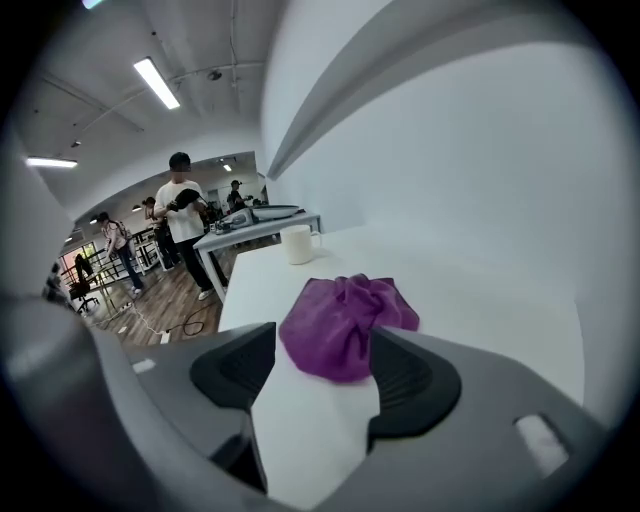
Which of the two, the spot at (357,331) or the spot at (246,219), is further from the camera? My answer is the spot at (246,219).
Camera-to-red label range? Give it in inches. No red label in view, so I can't say.
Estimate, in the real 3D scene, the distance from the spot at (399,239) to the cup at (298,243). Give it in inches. Straight line: 13.7 inches.
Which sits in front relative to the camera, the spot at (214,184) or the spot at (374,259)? The spot at (374,259), I think.
